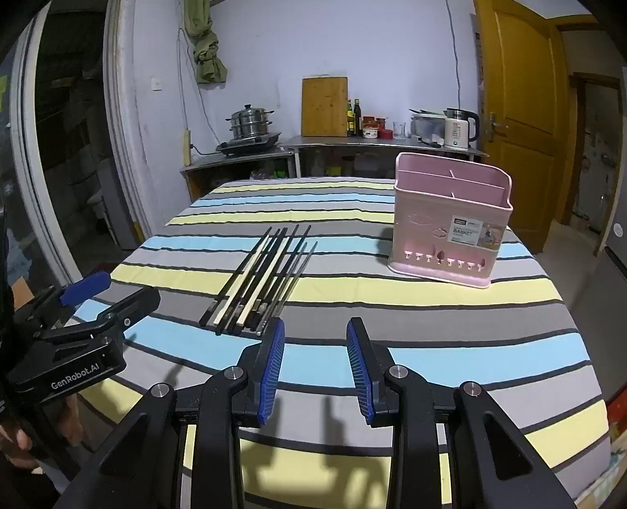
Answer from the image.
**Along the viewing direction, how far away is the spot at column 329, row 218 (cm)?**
45.8 centimetres.

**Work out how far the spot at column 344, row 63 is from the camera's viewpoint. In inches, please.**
51.8 inches.

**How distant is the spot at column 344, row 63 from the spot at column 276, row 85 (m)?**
0.501 metres.

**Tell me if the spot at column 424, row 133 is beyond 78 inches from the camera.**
Nope.

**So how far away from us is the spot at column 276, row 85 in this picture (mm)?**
1455 millimetres.

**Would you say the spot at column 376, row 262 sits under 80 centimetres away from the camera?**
Yep.

